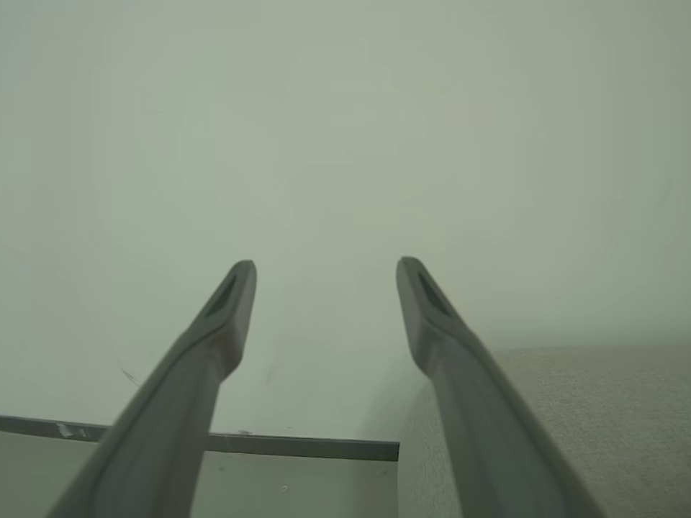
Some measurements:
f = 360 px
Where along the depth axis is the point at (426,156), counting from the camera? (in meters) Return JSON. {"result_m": 0.408}
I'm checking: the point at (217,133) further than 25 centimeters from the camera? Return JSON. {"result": true}
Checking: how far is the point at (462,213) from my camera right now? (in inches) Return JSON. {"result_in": 17.1}
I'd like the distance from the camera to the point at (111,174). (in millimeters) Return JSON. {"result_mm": 429}
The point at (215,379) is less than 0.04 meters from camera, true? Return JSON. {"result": false}
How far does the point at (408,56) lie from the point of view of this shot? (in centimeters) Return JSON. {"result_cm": 36.6}
